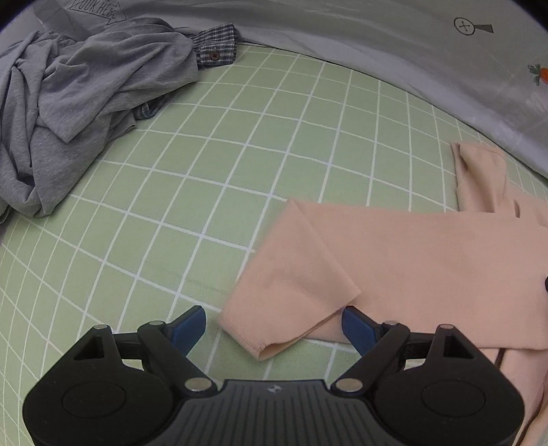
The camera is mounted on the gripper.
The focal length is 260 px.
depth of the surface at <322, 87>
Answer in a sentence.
Along the camera's viewing axis, the surface at <322, 87> is 0.248m out.

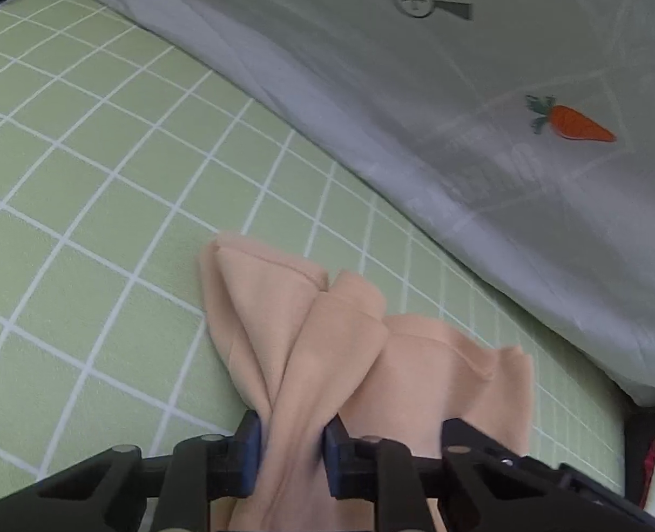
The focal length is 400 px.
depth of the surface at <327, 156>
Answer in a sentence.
Along the camera's viewing axis, the surface at <327, 156> is 0.309m out.

